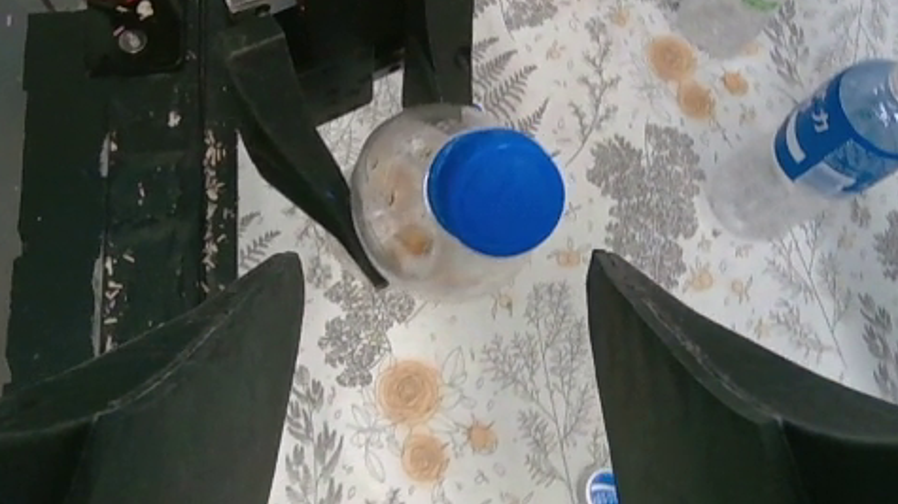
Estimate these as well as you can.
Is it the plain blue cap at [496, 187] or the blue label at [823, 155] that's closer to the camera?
Closer: the plain blue cap
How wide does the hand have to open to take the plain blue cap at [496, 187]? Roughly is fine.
Just about 3 centimeters.
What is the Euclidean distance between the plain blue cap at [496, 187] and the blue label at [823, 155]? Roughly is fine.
Roughly 32 centimeters.
